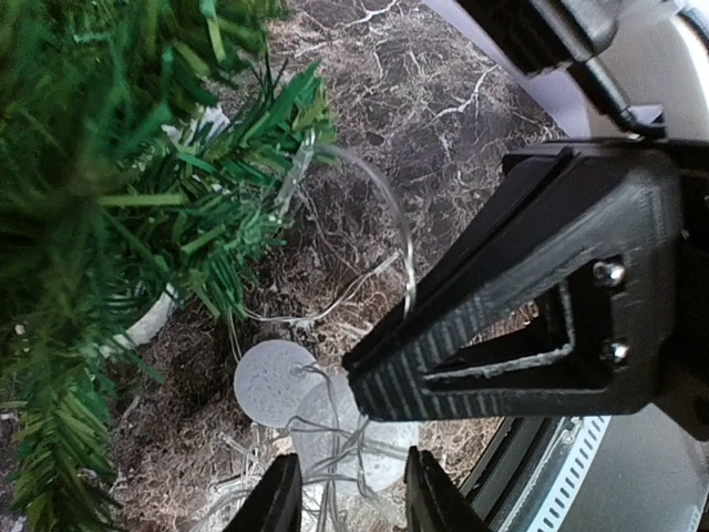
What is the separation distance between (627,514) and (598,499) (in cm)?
7.3

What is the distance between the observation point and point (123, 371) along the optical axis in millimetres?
200

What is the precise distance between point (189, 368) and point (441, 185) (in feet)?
0.835

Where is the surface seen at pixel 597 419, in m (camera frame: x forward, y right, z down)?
(0.300, 0.251, 0.151)

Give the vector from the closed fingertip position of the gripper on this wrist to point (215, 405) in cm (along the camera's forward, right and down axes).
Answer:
(12.1, -8.2, 3.0)

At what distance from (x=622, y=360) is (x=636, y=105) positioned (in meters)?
0.064

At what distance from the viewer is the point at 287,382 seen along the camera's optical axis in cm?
23.1

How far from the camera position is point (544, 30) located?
0.203ft

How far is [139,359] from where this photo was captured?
0.206 metres

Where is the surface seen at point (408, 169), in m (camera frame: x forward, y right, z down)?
(0.324, 0.055, -0.086)

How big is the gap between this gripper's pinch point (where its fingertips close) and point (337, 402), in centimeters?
14.7

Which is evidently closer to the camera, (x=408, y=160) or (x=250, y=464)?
(x=250, y=464)

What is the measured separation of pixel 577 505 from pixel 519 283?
1.130 feet

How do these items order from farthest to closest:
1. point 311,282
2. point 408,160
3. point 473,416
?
point 408,160 → point 311,282 → point 473,416

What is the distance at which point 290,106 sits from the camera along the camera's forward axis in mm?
97

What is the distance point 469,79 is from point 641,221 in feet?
1.389

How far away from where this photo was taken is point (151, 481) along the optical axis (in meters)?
0.183

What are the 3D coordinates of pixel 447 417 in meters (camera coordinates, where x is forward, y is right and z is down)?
(0.086, 0.025, 0.037)

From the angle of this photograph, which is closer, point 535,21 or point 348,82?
point 535,21

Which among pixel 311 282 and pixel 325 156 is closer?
pixel 311 282

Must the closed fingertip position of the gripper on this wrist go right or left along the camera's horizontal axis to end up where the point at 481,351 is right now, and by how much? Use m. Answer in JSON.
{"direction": "right", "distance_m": 0.035}

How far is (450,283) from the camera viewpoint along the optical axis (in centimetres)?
8.2

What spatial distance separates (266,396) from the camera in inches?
8.72

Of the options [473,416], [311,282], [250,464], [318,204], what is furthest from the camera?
[318,204]

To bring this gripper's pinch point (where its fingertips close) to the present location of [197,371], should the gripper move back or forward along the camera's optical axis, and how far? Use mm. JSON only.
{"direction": "forward", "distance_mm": 124}

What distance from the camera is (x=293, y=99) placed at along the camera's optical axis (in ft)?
0.316

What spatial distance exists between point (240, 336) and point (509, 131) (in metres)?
0.368
